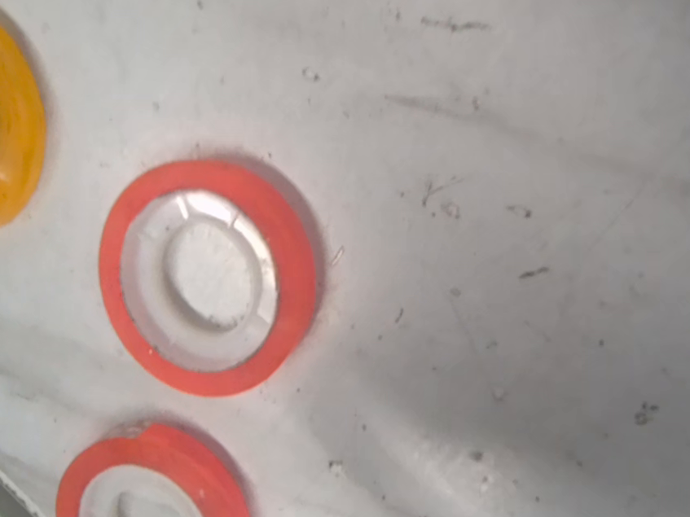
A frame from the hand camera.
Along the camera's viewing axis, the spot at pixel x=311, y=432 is 5.2in out.
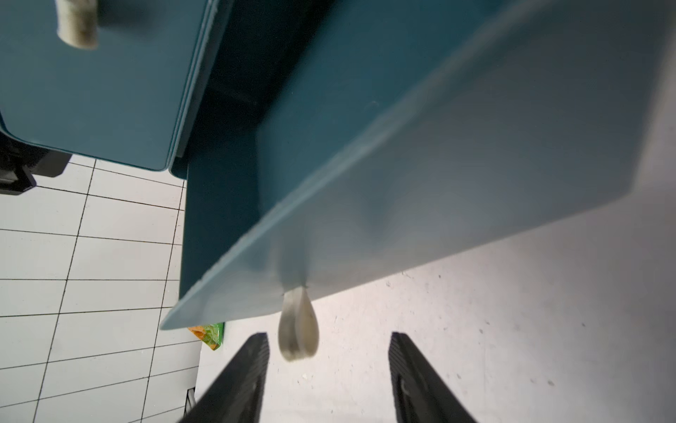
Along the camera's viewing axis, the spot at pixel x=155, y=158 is 6.1in out.
